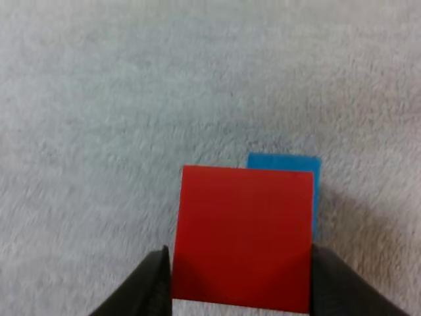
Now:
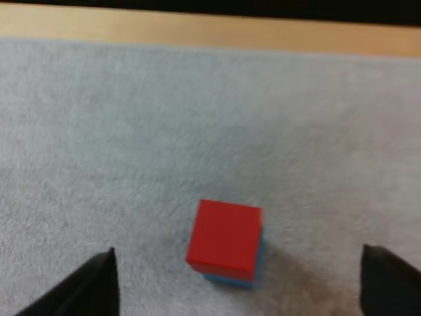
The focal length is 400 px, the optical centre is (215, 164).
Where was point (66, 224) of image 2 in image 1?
[72, 189]
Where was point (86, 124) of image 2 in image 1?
[83, 70]
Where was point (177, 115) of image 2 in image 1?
[191, 45]
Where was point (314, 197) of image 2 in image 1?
[376, 124]
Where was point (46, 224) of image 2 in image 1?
[49, 191]
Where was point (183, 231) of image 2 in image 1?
hidden
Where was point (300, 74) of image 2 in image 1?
out of view
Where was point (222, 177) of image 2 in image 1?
[255, 113]
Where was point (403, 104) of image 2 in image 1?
out of view
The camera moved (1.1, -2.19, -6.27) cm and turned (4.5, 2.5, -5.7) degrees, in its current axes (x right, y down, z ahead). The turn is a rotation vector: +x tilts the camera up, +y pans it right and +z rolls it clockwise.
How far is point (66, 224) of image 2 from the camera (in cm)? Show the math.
Same point in image 1: (72, 189)
Lens distortion: small
Without the rotation = (72, 189) rotated by (-4.5, -2.5, 5.7) degrees = (48, 206)
Disparity in x = 48 - 66 = -18 px
Pixels from centre = 48 - 215 = -167 px
Depth = (focal length * move right - pixels from centre * move ahead) / disparity = (400 * 1.1 - (-167) * (-6.27)) / (-18) = (440 - 1047.09) / (-18) = -607.09 / (-18) = 33.7 cm
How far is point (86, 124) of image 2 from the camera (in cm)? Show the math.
Same point in image 1: (83, 70)
Lens distortion: small
Without the rotation = (83, 70) rotated by (-4.5, -2.5, 5.7) degrees = (74, 88)
Disparity in y = 88 - 124 = -36 px
Pixels from centre = 88 - 164 = -76 px
Depth = (focal length * move down - pixels from centre * move ahead) / disparity = (400 * (-2.19) - (-76) * (-6.27)) / (-36) = (-876 - 476.52) / (-36) = -1352.52 / (-36) = 37.6 cm
